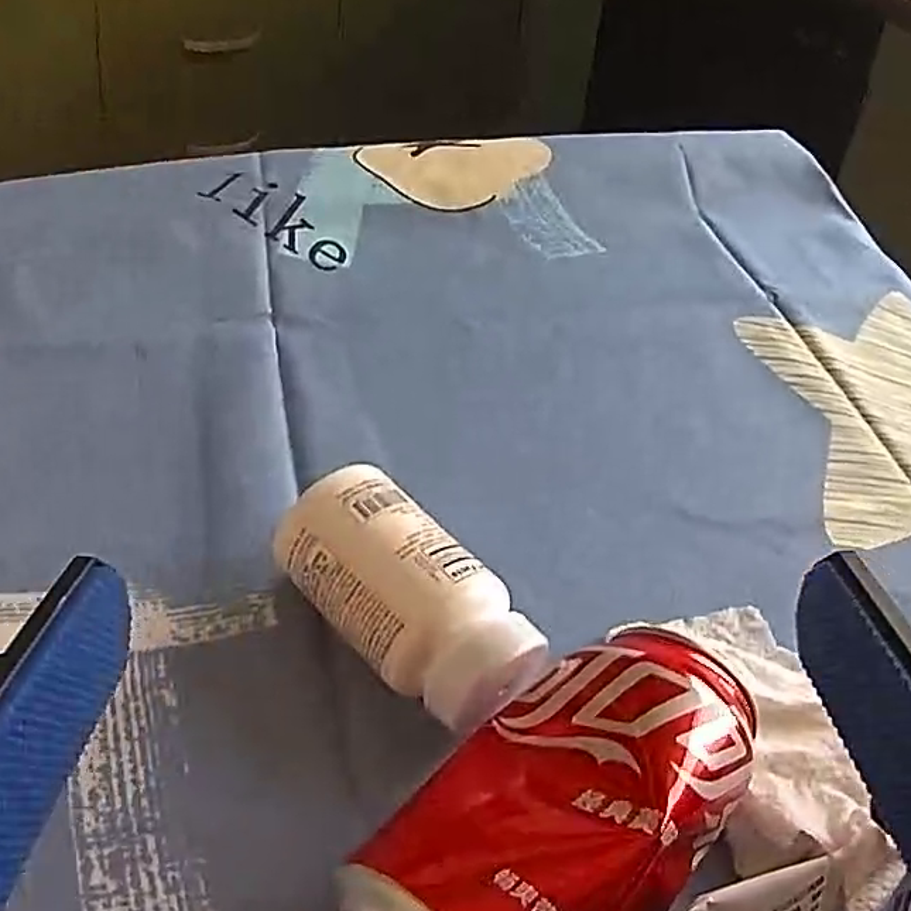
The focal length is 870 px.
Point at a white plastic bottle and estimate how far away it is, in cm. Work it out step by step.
Pixel: (406, 586)
Opposite edges: (353, 650), (460, 543)
Span in pixels = √((460 − 353)² + (650 − 543)²) = 151 px
Actual span ≈ 4.5 cm
Distance from the camera = focal length × actual span ÷ span in pixels = 870 × 4.5 ÷ 151 = 25.9 cm
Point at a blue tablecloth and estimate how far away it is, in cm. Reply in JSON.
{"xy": [462, 367], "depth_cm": 38.7}
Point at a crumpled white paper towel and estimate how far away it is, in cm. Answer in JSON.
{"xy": [801, 763], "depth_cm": 22.6}
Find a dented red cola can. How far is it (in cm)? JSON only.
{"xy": [561, 834], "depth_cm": 17.0}
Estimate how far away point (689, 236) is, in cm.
50.3
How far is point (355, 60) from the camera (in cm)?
164.7
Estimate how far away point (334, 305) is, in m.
0.412
